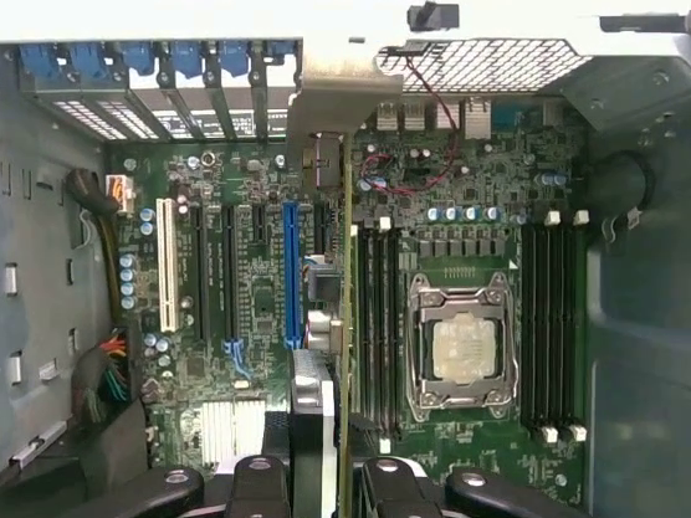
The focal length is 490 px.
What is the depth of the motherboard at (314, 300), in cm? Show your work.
Real size ≈ 31.5 cm
Edges: (120, 300), (581, 302)
Size in pixels = √((581 − 120)² + (302 − 300)²) = 461 px
Distance from the camera = focal length × real size ÷ size in pixels = 490 × 31.5 ÷ 461 = 33.5 cm
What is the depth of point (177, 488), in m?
0.093
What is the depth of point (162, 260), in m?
0.316
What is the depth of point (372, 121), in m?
0.322
